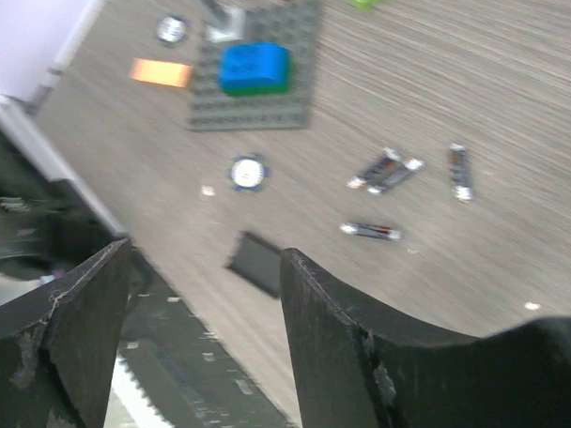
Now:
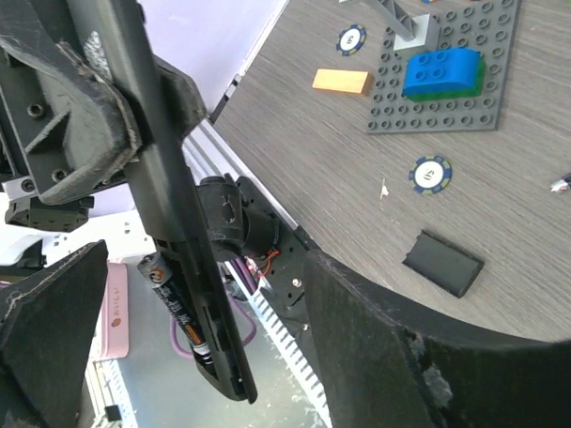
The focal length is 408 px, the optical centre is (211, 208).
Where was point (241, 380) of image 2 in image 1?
moved
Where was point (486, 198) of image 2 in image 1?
[297, 196]
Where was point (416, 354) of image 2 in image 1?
on the gripper
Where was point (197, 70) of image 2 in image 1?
[7, 53]
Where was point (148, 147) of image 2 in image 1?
moved
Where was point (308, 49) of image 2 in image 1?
[129, 38]
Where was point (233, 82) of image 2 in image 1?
[54, 70]
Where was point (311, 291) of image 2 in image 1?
on the gripper
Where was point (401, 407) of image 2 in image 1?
on the gripper
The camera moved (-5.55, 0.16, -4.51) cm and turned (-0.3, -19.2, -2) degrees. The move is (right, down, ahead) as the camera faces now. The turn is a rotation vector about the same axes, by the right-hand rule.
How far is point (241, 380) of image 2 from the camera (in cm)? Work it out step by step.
Same point in image 1: it moved, so can't triangulate
Estimated depth ≈ 13.5 cm
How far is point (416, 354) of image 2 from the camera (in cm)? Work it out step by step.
Same point in image 1: it moves with the camera, so can't triangulate
Estimated depth ≈ 6.7 cm
